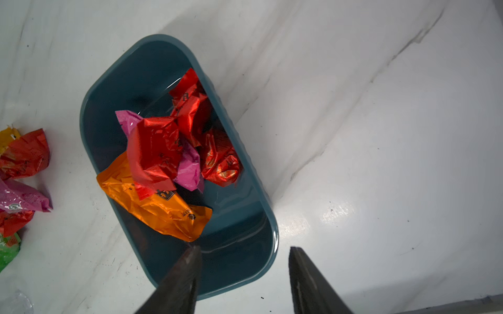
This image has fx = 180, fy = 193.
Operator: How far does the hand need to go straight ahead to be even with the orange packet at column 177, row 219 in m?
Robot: 0.095 m
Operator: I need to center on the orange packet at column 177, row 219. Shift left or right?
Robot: left
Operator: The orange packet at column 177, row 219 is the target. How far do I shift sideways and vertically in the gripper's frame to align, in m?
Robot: 0.085 m to the left; 0.070 m down
